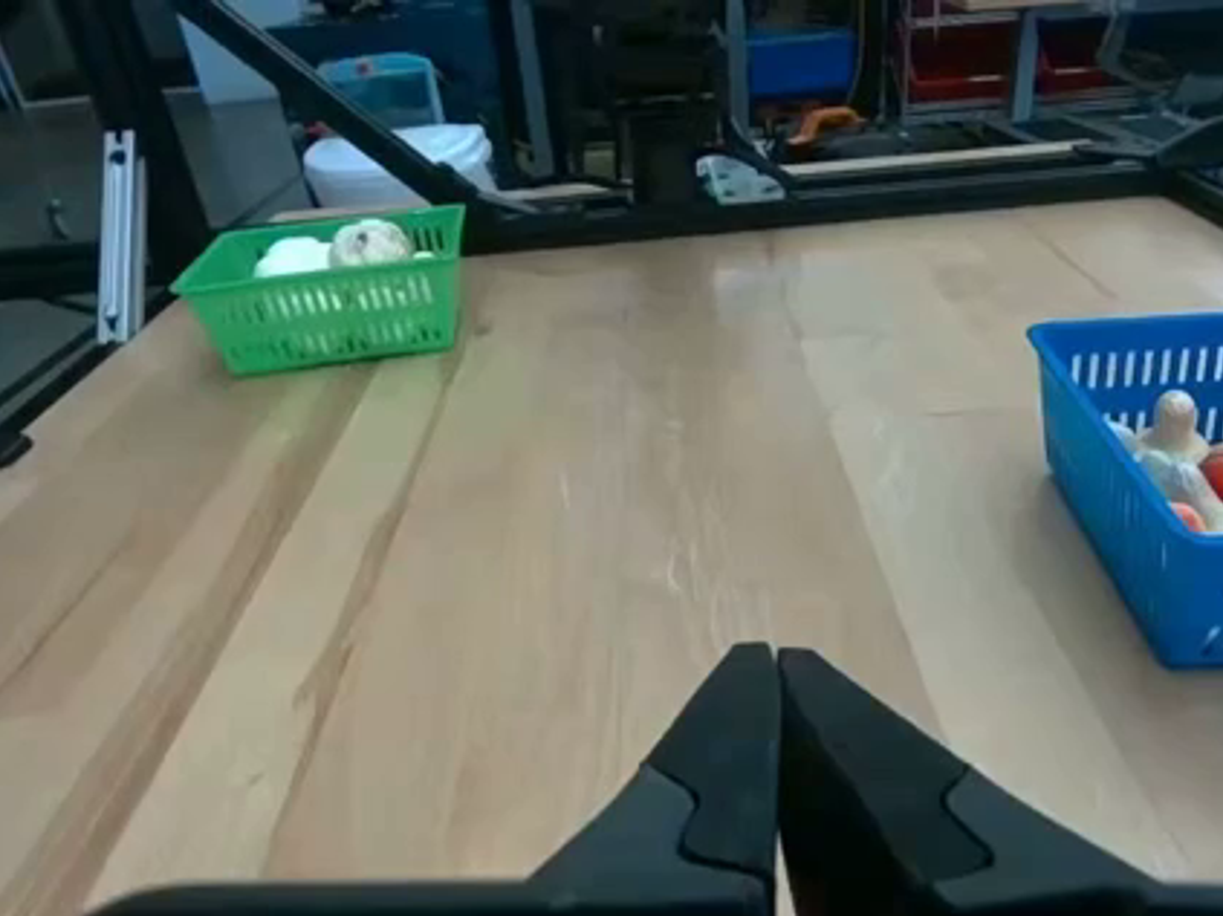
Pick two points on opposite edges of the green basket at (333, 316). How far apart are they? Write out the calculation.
Physical size ≈ 14.1 cm
Edges: (194, 307), (458, 277)
Size in the image = sqrt((458 - 194)^2 + (307 - 277)^2) = 266 px
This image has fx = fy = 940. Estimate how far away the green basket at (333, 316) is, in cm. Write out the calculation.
Depth = focal length * physical size / size in the image = 940 * 14.1 / 266 = 49.8 cm
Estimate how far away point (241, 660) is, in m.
0.321
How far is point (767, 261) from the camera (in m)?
0.631
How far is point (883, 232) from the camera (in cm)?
66.6
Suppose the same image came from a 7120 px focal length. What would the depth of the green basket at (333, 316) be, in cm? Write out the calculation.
Depth = focal length * physical size / size in the image = 7120 * 14.1 / 266 = 377.4 cm
